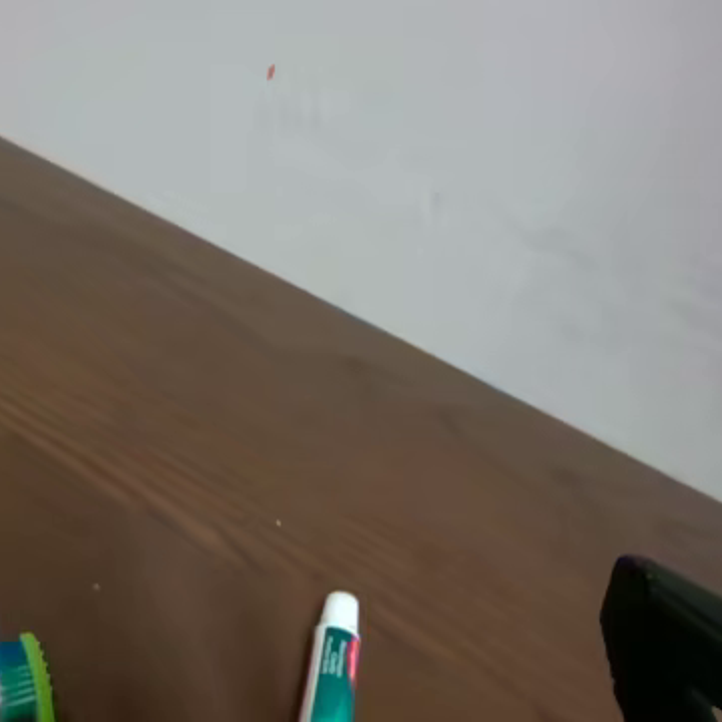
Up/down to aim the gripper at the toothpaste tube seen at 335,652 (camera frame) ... Down.
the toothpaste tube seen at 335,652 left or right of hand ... Right.
